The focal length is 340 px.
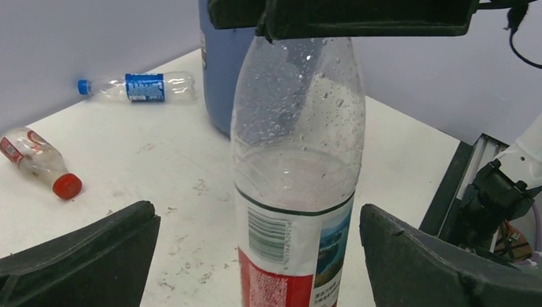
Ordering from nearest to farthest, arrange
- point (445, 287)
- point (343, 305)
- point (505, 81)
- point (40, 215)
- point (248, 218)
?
point (445, 287) < point (248, 218) < point (343, 305) < point (40, 215) < point (505, 81)

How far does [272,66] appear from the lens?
0.13 metres

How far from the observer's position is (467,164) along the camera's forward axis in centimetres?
75.9

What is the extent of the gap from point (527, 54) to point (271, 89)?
806 millimetres

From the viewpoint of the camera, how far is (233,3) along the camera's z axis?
14.0 cm

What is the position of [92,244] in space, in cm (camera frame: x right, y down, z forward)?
(-5.0, 2.6, 9.5)

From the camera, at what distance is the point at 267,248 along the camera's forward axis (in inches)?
6.13

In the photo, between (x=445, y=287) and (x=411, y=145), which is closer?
(x=445, y=287)

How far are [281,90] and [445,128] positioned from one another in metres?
0.87

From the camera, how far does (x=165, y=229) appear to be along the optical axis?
532 millimetres

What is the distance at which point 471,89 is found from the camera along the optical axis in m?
0.80

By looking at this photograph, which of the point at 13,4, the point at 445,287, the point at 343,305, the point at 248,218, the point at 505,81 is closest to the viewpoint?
the point at 445,287

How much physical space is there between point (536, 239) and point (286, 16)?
2.429 feet

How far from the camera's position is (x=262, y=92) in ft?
0.44

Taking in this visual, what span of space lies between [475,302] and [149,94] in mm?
743

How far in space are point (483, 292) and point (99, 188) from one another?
607mm

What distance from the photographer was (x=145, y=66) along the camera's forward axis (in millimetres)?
834

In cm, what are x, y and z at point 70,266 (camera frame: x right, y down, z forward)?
(-5.1, 2.8, 8.4)

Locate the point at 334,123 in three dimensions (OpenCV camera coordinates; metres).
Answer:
(0.025, -0.012, 0.136)

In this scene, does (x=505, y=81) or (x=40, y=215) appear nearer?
(x=40, y=215)

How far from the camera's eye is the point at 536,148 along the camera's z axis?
480 mm

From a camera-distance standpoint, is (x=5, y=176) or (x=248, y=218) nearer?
(x=248, y=218)

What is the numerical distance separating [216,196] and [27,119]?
40.6 centimetres
